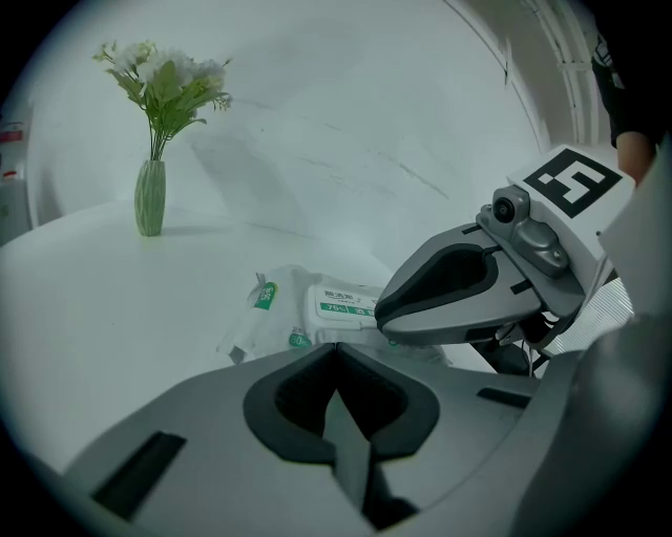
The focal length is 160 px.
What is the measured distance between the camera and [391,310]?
0.106 metres

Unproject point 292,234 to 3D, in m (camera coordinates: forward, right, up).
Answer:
(0.475, -0.140, 0.105)

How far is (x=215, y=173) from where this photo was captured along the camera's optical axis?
13.54 inches

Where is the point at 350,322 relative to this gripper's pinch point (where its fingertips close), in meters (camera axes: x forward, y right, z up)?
(0.021, 0.003, 0.007)

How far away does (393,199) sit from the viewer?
0.536 metres

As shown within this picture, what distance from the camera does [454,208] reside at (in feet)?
2.078

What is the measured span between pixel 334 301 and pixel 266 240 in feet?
0.965

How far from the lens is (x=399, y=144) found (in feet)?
1.453

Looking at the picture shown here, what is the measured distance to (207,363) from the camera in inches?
3.64

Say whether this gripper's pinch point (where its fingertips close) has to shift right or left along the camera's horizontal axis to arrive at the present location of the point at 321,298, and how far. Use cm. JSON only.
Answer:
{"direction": "left", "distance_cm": 2.2}

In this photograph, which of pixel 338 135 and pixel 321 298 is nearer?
pixel 321 298

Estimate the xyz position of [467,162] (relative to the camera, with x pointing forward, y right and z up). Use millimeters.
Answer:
(536, 611, 500)

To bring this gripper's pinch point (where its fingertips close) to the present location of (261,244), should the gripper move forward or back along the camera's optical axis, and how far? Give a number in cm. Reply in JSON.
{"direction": "forward", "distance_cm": 22.0}

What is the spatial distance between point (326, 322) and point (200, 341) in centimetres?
11.4

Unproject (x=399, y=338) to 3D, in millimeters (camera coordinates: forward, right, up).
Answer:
(93, 40, -45)

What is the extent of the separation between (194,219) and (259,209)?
0.605ft

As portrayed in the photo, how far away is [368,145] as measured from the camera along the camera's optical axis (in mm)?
424

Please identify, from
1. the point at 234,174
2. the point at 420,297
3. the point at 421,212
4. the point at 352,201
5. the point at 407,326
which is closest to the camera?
the point at 407,326

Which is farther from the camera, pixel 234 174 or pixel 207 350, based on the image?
pixel 234 174

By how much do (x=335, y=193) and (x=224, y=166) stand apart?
34.0 centimetres

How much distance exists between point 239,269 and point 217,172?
0.352m

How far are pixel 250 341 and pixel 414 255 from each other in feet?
0.479

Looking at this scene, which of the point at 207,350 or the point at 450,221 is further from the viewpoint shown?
the point at 450,221

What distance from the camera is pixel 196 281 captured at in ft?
0.532

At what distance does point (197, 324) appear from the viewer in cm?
11.7

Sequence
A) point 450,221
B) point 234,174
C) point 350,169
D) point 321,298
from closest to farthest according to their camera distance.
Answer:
point 321,298 < point 234,174 < point 350,169 < point 450,221

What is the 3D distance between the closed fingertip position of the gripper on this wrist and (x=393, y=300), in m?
0.044
